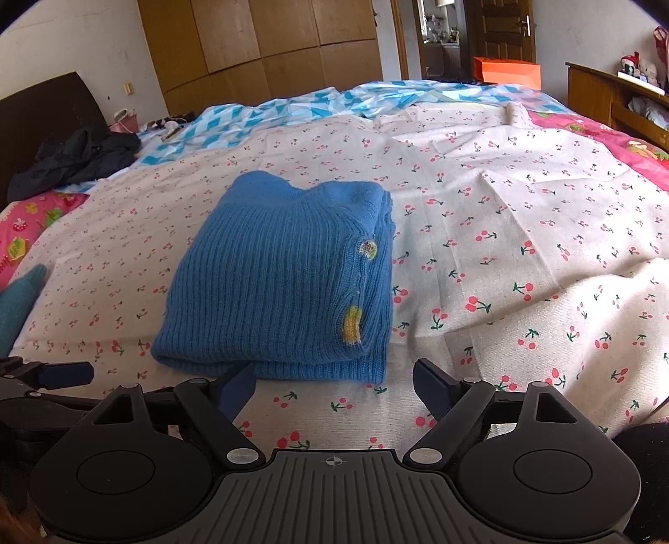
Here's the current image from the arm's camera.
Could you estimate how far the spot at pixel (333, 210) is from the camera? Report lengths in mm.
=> Approx. 239 millimeters.
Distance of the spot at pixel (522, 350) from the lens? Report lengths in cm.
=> Approx. 15.4 centimeters.
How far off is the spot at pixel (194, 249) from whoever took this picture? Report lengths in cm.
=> Approx. 23.3 centimeters.
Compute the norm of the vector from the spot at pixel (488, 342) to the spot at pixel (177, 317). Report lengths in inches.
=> Approx. 8.3 inches.
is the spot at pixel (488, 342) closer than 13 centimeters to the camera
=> No.
